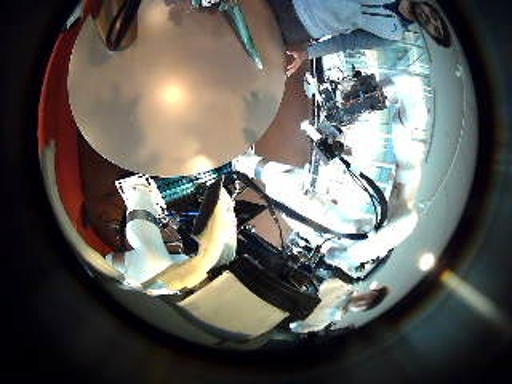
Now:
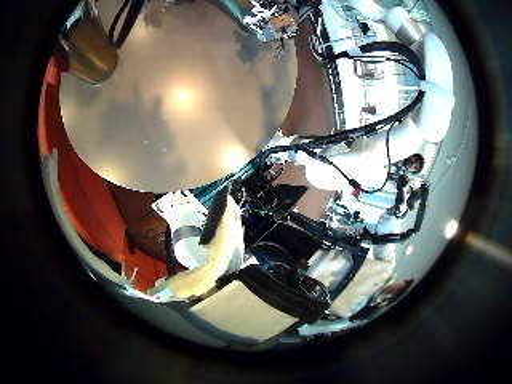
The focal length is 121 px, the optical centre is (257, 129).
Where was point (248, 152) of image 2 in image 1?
[218, 160]
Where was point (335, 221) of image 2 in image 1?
[295, 253]
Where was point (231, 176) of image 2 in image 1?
[195, 179]
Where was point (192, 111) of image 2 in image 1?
[180, 108]
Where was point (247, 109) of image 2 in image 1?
[227, 122]
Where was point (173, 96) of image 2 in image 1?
[168, 90]
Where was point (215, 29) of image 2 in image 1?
[222, 45]
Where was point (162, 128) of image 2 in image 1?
[149, 114]
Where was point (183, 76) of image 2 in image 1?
[182, 76]
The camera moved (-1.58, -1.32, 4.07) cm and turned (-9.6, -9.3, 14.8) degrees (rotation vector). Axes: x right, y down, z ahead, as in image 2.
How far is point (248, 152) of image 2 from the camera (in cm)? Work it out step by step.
Same point in image 1: (218, 160)
Lens distortion: small
Without the rotation = (218, 160) rotated by (9.6, 9.3, -14.8) degrees = (245, 144)
Disparity in y = 144 − 152 = -8 px, too small to triangulate
Estimated depth ≈ 38.4 cm
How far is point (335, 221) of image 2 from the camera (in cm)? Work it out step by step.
Same point in image 1: (295, 253)
Lens distortion: too large to triangulate
Estimated depth ≈ 314.9 cm
